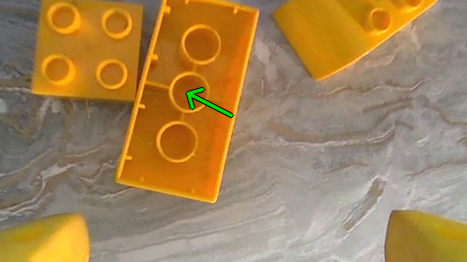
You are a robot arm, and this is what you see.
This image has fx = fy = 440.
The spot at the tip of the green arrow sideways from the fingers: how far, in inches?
0.6 in left
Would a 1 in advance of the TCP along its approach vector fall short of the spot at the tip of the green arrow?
yes
